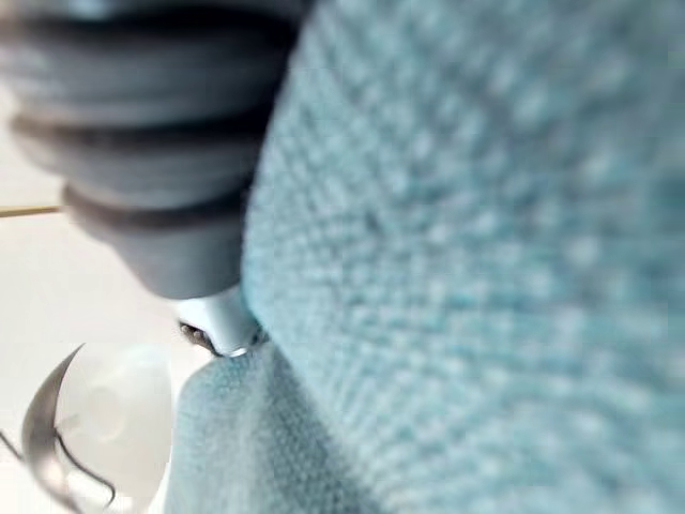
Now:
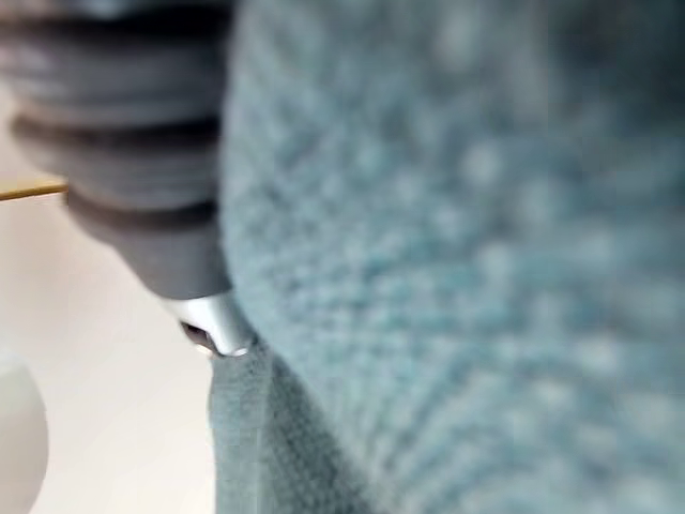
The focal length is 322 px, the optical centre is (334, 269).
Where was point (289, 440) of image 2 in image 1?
moved
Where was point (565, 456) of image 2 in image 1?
out of view
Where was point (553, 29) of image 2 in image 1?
out of view
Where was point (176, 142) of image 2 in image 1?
on the gripper
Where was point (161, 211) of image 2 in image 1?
on the gripper
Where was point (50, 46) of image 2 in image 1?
on the gripper
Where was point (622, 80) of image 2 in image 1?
out of view
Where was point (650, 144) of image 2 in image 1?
out of view
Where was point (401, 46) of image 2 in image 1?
out of view
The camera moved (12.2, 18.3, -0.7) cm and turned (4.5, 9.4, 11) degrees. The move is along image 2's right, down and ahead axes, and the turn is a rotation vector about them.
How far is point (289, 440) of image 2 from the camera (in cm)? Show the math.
Match in image 1: it moved, so can't triangulate
Depth ≈ 8.3 cm
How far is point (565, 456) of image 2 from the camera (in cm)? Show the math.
Match in image 1: out of view, so can't triangulate
Depth ≈ 4.9 cm
